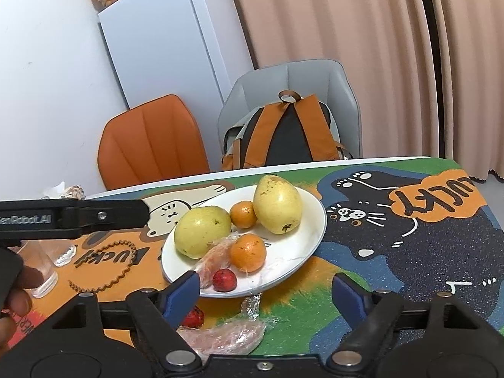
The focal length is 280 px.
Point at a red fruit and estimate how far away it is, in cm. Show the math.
Position in the image: (223, 280)
Endpoints: (212, 280), (236, 280)
Span in the image = 236 - 212 = 24 px
Physical span ≈ 2.6 cm
Depth = focal length * physical span / span in the image = 280 * 2.6 / 24 = 30.3 cm
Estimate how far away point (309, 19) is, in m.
1.218
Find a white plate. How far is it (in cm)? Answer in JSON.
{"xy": [291, 249], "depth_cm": 33.4}
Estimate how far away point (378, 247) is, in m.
0.309
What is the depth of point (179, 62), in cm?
104.2
